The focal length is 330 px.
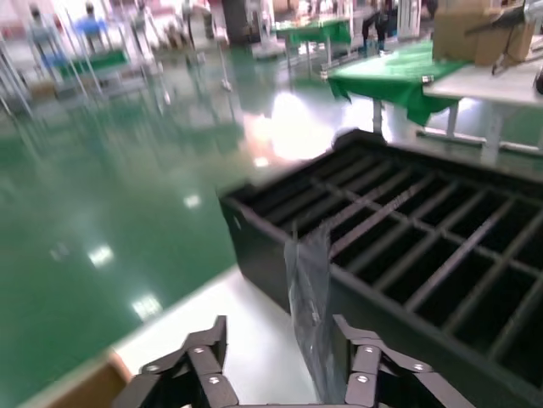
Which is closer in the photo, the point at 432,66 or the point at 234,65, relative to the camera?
the point at 432,66

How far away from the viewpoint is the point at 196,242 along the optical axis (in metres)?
1.940

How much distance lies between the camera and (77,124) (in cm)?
442.0

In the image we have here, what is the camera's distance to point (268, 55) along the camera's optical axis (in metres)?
6.176

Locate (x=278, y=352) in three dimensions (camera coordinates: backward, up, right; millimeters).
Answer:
(-451, -203, 13)

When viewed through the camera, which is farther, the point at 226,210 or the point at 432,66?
the point at 432,66

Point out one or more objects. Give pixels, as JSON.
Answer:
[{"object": "packaging", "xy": [309, 289]}]

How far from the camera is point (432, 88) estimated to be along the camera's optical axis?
144.3 cm

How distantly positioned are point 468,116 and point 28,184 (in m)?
3.907

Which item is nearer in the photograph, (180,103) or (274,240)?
(274,240)

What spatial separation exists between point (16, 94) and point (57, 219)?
3.885 m

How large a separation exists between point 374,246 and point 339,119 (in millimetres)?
3028

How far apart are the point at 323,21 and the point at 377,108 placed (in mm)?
3691

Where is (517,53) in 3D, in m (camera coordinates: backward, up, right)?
(-1.436, 0.646, 1.084)

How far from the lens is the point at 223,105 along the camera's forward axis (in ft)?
13.813

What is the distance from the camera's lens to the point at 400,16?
484.8 cm

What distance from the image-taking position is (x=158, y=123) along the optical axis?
3951 mm

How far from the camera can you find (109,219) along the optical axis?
7.537 ft
